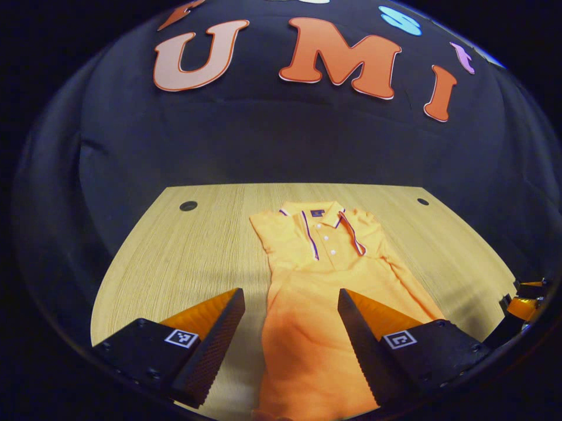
(1) How much is the distance from the orange polo shirt at column 321, row 275 to the wooden table at column 192, row 251? Answer in cm. Leave out the unit.
Solution: 26.0
(2) Of the orange polo shirt at column 321, row 275 and the spot at column 194, row 138, which one is farther from the camera?
Solution: spot at column 194, row 138
(3) The spot at column 362, row 170 and the spot at column 400, row 177: distance? Answer in cm. Leave out the unit.
Solution: 20.8
(4) Which lies at a shorter distance from the camera: the wooden table at column 192, row 251 or the spot at column 414, row 144?
Solution: wooden table at column 192, row 251
(5) For this image, determine the depth of the spot at column 400, row 177. Answer in cm. Leave out the unit.
Solution: 67.0
(6) How much distance separates the camera from the spot at column 160, row 247? Answer in cm. Leave out the unit.
Solution: 34.2
(7) How far off is the spot at column 414, row 144 from the spot at column 194, row 138? Answer in cm. Leave out the unit.
Solution: 79.0
(8) Does the camera see the spot at column 362, row 170 from a shorter distance than the spot at column 142, row 256? Return a boolean.
Solution: False
